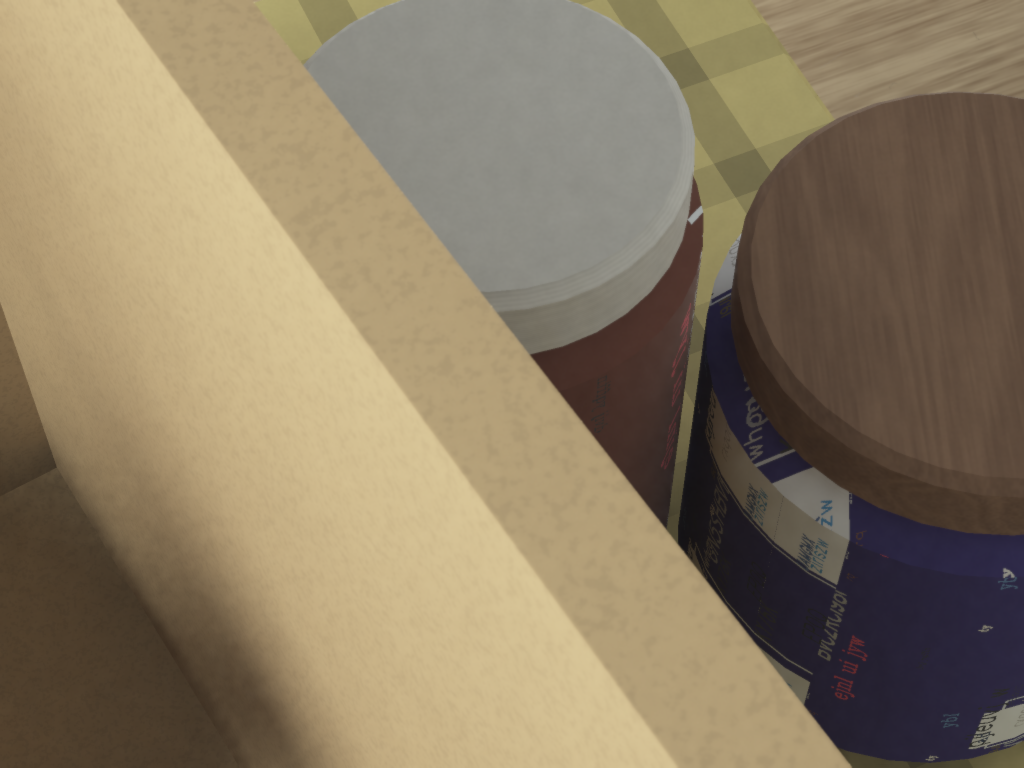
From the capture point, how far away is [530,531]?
0.154 meters

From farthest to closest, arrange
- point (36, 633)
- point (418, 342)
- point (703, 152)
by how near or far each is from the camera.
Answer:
point (703, 152), point (36, 633), point (418, 342)

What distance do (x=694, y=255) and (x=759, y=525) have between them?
5.2 cm

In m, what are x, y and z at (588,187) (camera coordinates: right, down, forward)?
(0.011, -0.027, 0.292)

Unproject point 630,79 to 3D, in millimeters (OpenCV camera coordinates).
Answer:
(17, -44, 303)

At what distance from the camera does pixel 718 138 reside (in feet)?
1.515

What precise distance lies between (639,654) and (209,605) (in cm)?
17.2

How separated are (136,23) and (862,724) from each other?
0.224 metres

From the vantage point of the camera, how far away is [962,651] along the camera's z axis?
1.106ft

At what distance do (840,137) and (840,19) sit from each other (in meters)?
1.064

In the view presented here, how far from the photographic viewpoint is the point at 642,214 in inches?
11.40

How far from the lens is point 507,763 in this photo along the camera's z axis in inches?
7.42

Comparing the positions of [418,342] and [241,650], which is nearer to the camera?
[418,342]

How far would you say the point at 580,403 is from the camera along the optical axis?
30.2 centimetres

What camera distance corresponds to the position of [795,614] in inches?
13.65

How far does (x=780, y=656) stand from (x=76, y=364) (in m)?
0.130

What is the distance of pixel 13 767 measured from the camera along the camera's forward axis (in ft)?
1.234

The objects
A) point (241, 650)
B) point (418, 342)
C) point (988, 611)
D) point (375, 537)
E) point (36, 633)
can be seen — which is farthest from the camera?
point (36, 633)

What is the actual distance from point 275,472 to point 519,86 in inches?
3.98

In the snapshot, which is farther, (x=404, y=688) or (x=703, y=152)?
(x=703, y=152)

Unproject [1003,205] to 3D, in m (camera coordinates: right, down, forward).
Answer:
(0.077, -0.028, 0.330)

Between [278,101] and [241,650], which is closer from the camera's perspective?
[278,101]

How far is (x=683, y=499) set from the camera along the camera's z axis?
0.386 m
